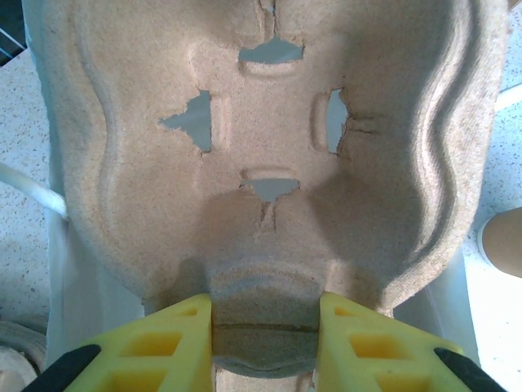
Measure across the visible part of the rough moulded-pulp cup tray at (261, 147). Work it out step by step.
Actual span ≈ 10.0 cm
Edge pixels: (64, 189), (479, 189)
Span in pixels = 479 − 64 = 415 px
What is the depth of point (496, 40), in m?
0.065
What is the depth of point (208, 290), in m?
0.089
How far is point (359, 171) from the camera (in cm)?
9.8
